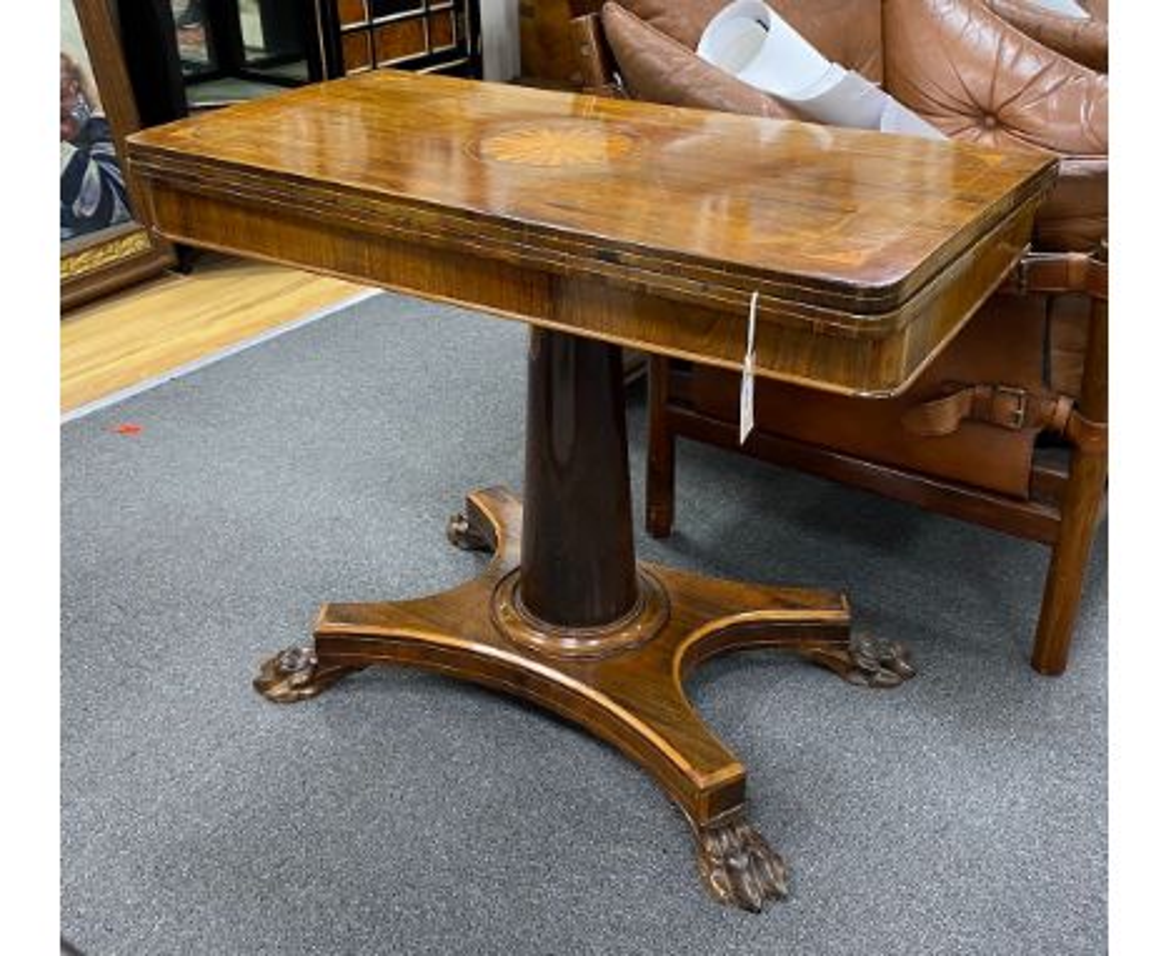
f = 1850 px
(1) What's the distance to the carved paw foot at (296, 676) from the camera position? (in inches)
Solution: Roughly 97.4 in
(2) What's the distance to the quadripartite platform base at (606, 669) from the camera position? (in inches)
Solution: Roughly 92.3 in
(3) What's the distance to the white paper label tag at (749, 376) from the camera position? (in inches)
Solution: Roughly 71.4 in
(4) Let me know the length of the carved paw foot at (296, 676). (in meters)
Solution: Roughly 0.142 m
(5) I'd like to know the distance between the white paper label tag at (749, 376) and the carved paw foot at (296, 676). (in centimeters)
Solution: Roughly 93.3 cm
